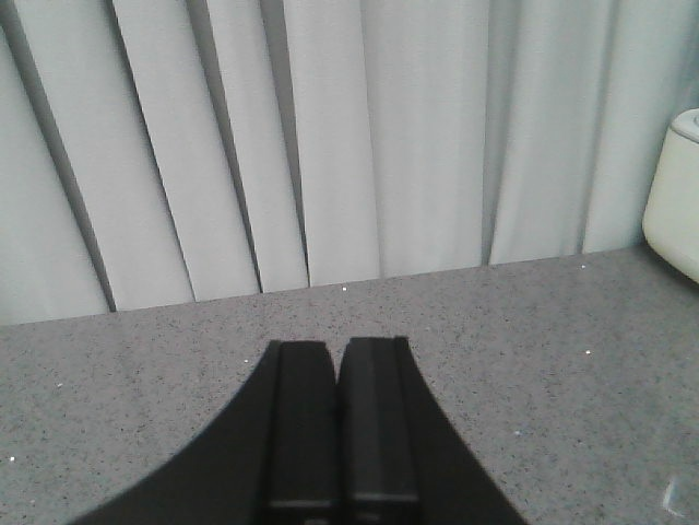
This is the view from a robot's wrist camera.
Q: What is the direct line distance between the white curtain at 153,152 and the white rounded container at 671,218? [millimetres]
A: 577 mm
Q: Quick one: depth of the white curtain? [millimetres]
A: 576 mm
